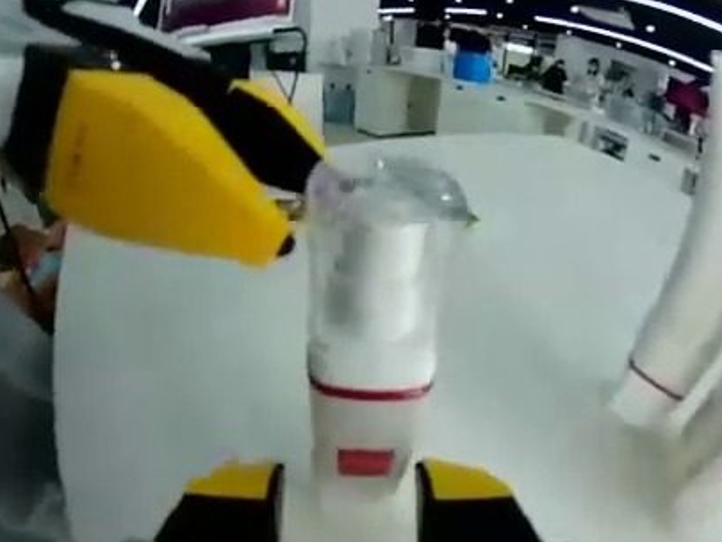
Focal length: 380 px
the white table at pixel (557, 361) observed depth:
19.9 cm
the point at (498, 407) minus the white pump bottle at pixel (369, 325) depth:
9.9 cm
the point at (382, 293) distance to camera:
7.2 cm
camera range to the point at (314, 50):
380.7 cm
